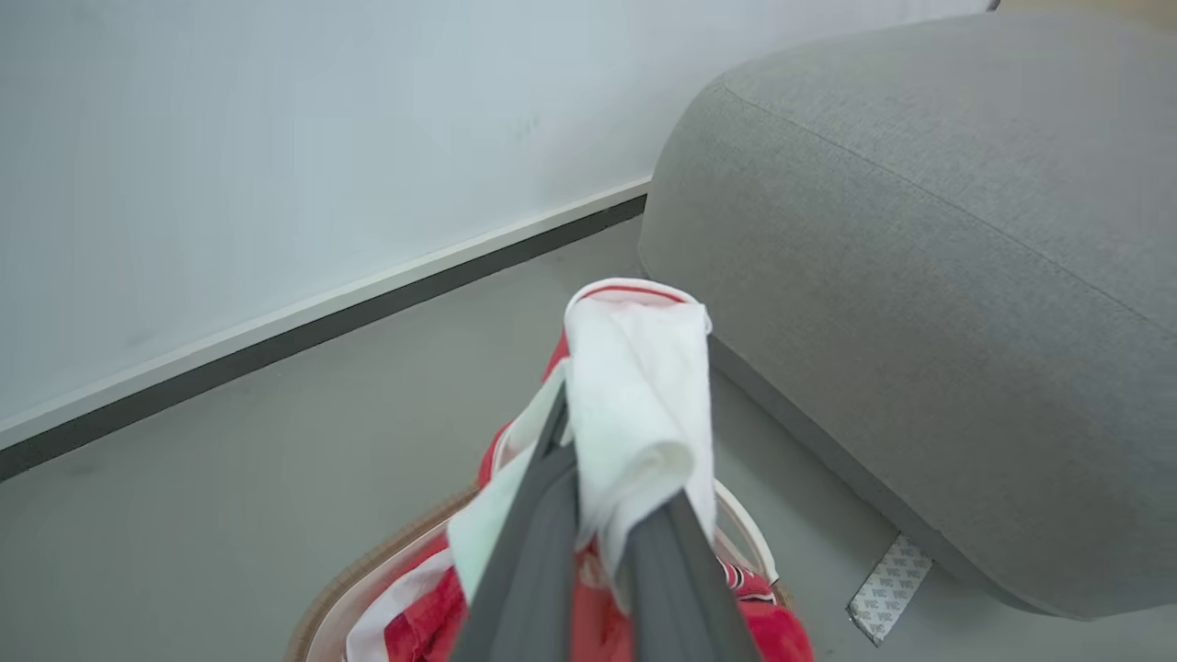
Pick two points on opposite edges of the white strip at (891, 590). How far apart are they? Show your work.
Actual size ≈ 4.7 cm
Edge pixels: (868, 574), (909, 603)
Size in the image = √((909 - 868)² + (603 - 574)²) = 50 px
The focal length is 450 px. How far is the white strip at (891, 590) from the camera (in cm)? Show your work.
Distance = focal length × actual size / size in the image = 450 × 4.7 / 50 = 42.3 cm
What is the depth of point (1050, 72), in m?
0.373
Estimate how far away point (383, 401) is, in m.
0.547
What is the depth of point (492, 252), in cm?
67.0
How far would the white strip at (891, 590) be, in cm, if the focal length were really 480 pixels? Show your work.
Distance = focal length × actual size / size in the image = 480 × 4.7 / 50 = 45.1 cm
